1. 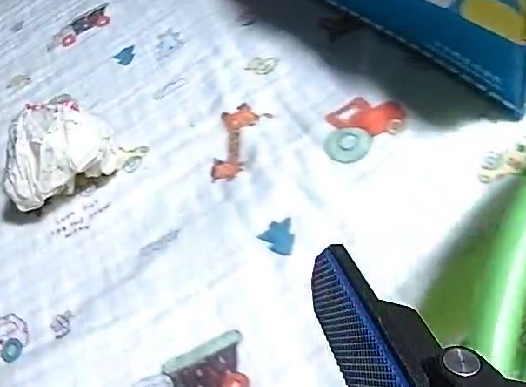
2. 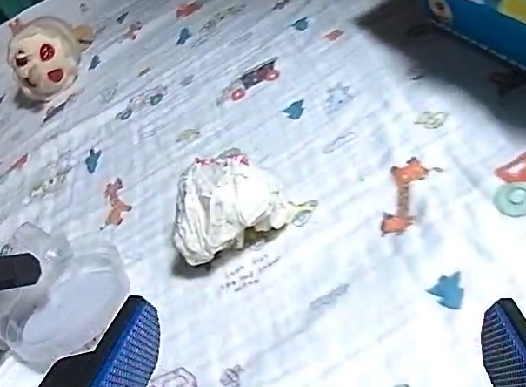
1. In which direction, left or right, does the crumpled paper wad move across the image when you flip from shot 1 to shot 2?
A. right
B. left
A. right
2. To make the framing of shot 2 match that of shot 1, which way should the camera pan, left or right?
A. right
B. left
A. right
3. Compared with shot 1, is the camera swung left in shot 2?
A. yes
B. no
A. yes
